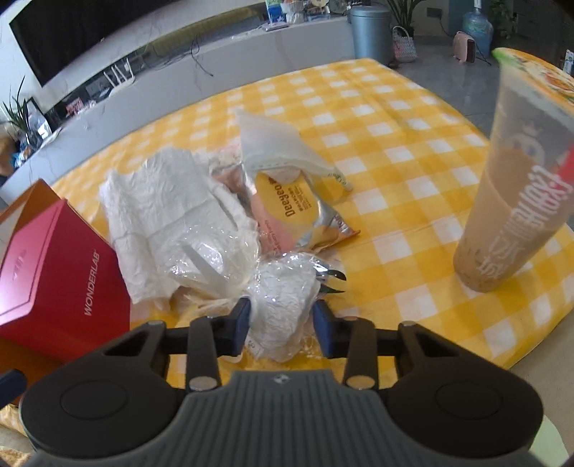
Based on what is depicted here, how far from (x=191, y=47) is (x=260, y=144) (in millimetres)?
1672

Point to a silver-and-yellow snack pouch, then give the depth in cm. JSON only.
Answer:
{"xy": [291, 212], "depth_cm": 22.2}

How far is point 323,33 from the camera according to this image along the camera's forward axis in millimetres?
1202

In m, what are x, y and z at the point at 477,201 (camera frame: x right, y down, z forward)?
(0.128, -0.027, 0.141)

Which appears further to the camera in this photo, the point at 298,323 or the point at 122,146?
the point at 122,146

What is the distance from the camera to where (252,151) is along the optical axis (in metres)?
0.227

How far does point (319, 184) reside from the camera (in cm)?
26.8

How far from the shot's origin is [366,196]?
255 mm

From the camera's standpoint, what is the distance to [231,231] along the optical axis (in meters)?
0.218

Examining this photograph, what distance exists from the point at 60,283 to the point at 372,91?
466 mm

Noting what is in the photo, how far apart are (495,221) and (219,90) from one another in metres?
1.638

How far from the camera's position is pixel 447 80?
43.26 inches

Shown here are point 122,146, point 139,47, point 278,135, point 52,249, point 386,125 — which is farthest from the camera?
point 139,47

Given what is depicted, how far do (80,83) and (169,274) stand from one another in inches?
79.18

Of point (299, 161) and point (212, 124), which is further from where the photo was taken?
point (212, 124)

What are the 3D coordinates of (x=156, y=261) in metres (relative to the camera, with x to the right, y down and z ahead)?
(-0.099, 0.015, 0.194)

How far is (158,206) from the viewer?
0.200 metres

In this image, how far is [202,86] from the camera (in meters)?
1.344
